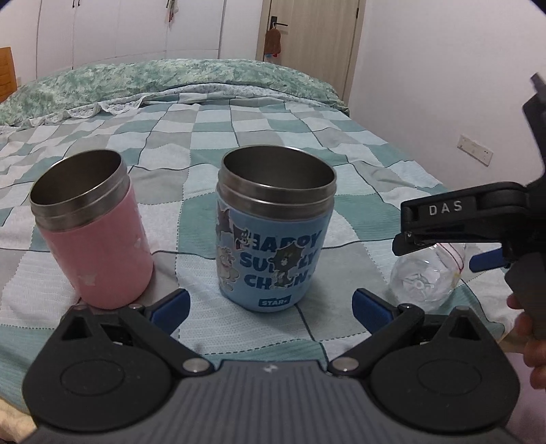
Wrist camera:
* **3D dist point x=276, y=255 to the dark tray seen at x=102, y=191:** No dark tray in this image
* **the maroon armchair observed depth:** No maroon armchair in this image
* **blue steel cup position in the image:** x=273, y=229
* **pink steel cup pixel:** x=92, y=229
